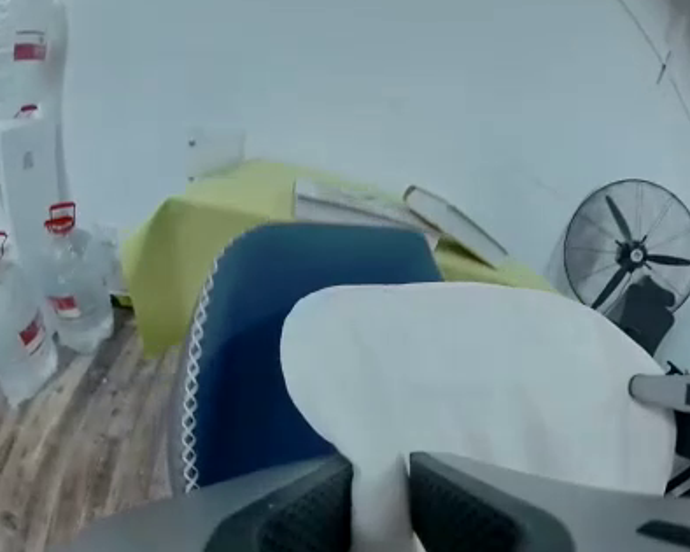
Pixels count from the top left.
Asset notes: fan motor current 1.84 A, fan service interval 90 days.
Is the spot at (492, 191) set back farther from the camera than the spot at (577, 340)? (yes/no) yes
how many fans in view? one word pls One
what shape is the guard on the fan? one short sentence The fan guard is round.
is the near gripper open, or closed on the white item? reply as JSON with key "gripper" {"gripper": "closed"}
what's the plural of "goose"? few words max It's "geese"
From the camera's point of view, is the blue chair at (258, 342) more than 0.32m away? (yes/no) no
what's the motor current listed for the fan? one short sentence The fan's motor current is listed as 1.84 A.
